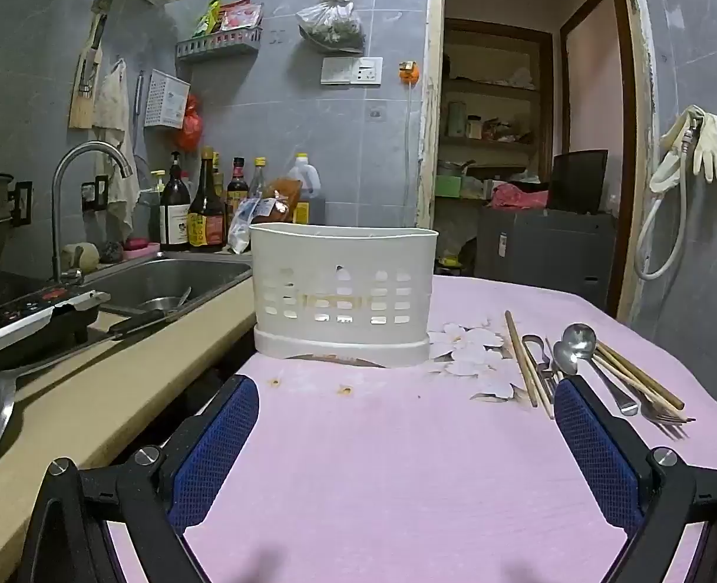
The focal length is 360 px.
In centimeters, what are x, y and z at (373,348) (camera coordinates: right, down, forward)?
(1.4, 5.4, 34.5)

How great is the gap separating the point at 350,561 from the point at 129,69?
1059 mm

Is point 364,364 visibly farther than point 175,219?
No

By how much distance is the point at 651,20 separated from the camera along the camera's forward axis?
0.636 metres

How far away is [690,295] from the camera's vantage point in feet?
2.388

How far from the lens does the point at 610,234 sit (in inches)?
48.36

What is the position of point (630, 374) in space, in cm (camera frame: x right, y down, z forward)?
(27.0, 8.9, 28.3)

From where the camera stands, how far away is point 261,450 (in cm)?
22.0

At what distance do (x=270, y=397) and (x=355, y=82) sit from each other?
89.4cm

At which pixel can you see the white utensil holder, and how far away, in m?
[345,292], 0.334 m

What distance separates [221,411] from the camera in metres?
0.093

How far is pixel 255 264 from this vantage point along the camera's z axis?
1.166ft

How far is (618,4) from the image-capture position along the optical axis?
724mm

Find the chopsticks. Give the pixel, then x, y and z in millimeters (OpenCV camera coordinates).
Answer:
[528,365], at (175, 80, 343)

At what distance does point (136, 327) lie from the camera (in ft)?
1.139

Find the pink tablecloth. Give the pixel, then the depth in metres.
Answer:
(401,498), 0.183 metres

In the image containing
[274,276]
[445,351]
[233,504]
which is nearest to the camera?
[233,504]

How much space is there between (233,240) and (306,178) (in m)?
0.248

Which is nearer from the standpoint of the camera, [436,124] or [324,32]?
[324,32]

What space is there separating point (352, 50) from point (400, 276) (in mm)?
833
